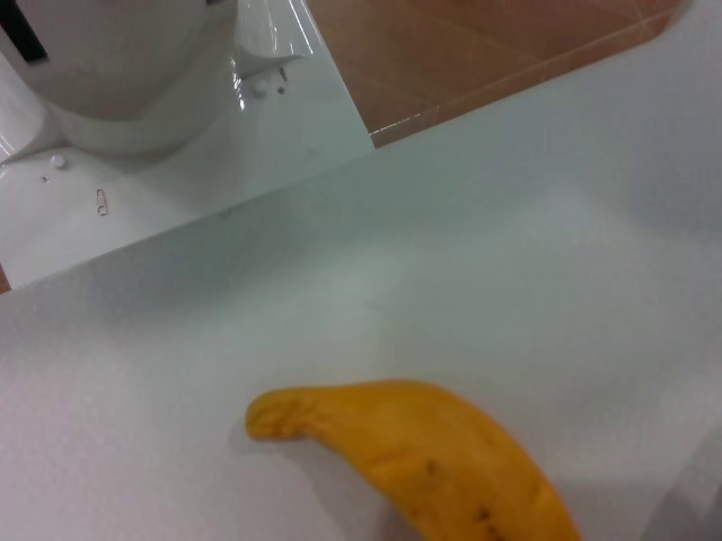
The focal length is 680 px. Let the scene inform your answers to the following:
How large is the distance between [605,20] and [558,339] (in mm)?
919

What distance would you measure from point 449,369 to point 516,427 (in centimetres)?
2.9

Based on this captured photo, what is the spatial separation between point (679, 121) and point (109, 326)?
208mm

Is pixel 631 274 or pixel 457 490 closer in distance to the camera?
pixel 457 490

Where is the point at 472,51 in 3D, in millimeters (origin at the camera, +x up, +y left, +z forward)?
(311, -145, 962)

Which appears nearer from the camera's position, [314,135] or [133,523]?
[133,523]

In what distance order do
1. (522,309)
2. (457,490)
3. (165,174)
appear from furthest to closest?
(165,174)
(522,309)
(457,490)

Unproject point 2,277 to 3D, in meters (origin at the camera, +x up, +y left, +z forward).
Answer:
(-0.005, 0.345, 0.651)

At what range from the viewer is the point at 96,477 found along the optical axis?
0.20 meters

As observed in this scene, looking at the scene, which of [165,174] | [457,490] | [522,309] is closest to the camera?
[457,490]

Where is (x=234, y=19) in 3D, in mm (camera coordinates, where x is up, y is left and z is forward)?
(214, 114, 581)

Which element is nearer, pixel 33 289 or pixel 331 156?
pixel 33 289

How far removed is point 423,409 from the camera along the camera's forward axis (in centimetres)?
20.1

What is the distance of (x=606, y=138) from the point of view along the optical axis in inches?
9.59

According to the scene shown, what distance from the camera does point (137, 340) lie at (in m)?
0.21

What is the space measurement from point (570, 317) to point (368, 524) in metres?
0.10

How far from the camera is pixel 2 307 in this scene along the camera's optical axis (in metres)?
0.20

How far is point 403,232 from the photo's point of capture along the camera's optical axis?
0.746ft

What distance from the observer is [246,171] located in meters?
0.68

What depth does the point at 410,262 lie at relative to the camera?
0.23 metres

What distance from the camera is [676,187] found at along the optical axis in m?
0.25
